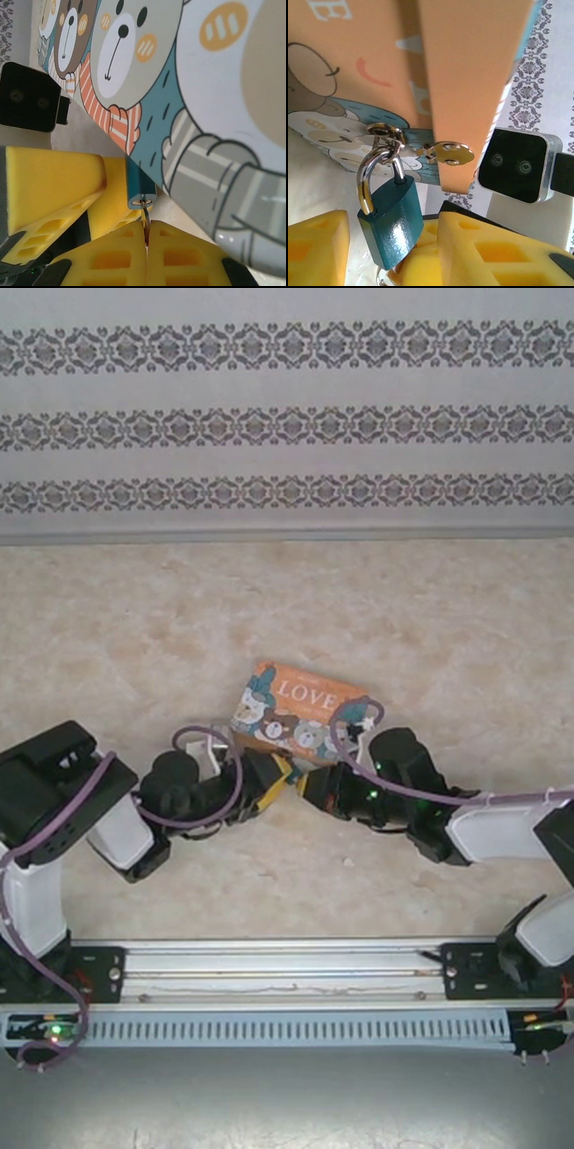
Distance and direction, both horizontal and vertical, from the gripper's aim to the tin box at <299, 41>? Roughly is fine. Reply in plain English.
Move 2 cm left and 6 cm up.
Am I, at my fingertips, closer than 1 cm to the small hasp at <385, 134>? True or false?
False
